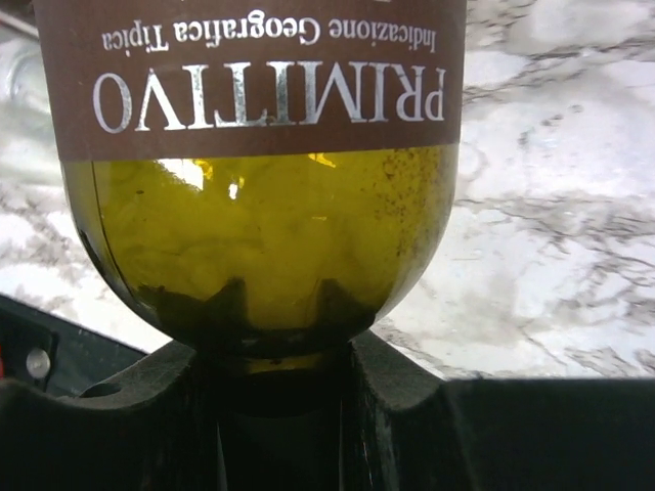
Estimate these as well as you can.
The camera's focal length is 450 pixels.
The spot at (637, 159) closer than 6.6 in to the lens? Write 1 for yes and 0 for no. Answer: 0
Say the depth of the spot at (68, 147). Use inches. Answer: I'd say 3.1 in.
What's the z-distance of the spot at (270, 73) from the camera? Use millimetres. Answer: 67 mm from the camera.
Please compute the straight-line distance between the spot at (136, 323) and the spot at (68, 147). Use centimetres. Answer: Roughly 35.8 cm.
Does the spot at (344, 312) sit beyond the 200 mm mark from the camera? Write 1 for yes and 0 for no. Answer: 0
